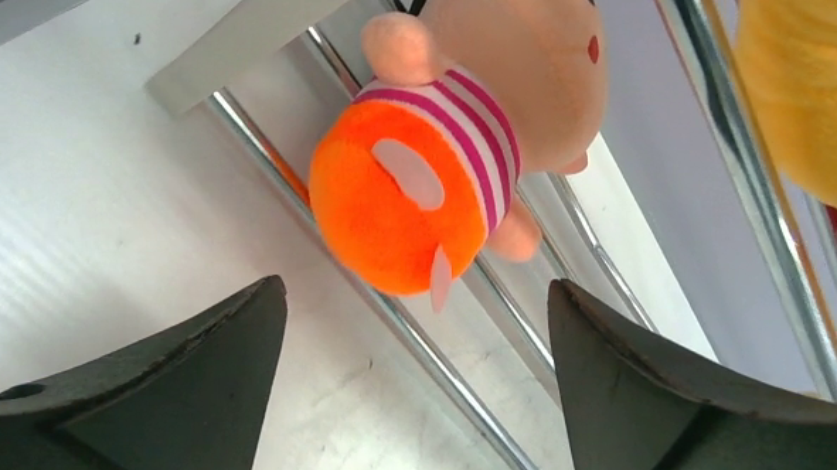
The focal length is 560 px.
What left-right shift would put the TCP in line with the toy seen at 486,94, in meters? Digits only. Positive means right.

0.022

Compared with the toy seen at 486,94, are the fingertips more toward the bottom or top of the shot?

bottom

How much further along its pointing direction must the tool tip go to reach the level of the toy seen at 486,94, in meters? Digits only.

0.092

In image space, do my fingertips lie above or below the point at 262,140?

below

